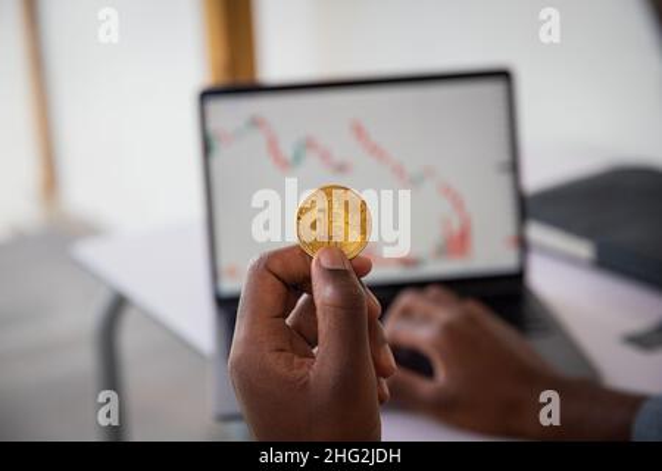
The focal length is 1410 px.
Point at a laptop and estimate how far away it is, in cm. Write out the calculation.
Pixel: (380, 159)
Opposite edges: (203, 130), (589, 362)
Size in the image = √((589 - 203)² + (362 - 130)²) = 450 px
Physical size ≈ 43.0 cm
Depth = focal length × physical size / size in the image = 1410 × 43.0 / 450 = 134.7 cm
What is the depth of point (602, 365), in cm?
123.9
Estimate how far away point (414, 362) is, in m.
1.15
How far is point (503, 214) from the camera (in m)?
1.36
